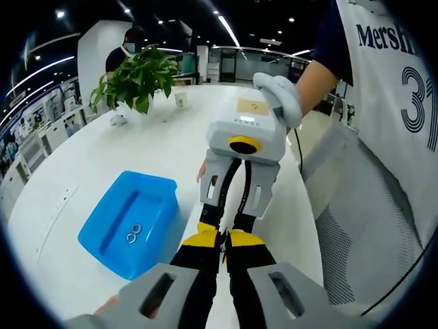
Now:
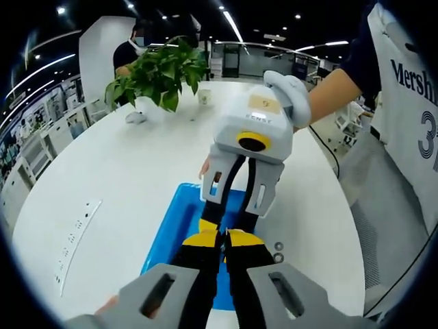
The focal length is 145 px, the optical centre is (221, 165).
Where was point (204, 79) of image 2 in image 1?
[193, 84]
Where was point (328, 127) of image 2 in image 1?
[323, 130]
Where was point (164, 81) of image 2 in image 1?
[137, 87]
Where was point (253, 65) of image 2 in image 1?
[250, 70]
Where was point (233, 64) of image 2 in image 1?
[230, 68]
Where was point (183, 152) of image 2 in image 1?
[145, 149]
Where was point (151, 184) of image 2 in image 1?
[113, 175]
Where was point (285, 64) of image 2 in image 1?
[282, 69]
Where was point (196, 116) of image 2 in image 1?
[170, 117]
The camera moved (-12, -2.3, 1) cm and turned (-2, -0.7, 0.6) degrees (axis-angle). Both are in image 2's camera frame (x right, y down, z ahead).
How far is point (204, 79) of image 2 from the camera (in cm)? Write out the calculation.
In image 1: (193, 84)
Lens distortion: too large to triangulate
Depth by eye: about 157.7 cm
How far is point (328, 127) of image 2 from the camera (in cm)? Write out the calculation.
In image 1: (323, 130)
Lens distortion: too large to triangulate
Depth by eye: about 249.5 cm
